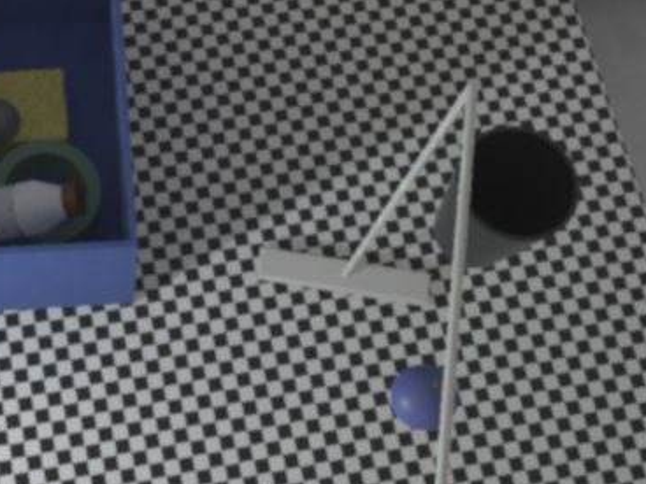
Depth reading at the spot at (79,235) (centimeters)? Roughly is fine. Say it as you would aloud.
One hundred centimetres
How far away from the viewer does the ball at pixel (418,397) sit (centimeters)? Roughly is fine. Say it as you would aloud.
Sixty-eight centimetres
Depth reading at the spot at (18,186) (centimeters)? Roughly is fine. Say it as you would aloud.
Ninety-five centimetres
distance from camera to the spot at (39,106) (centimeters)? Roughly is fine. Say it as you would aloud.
One hundred four centimetres
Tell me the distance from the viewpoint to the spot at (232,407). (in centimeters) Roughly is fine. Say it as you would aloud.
One hundred two centimetres
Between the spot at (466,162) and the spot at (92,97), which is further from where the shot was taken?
The spot at (92,97)
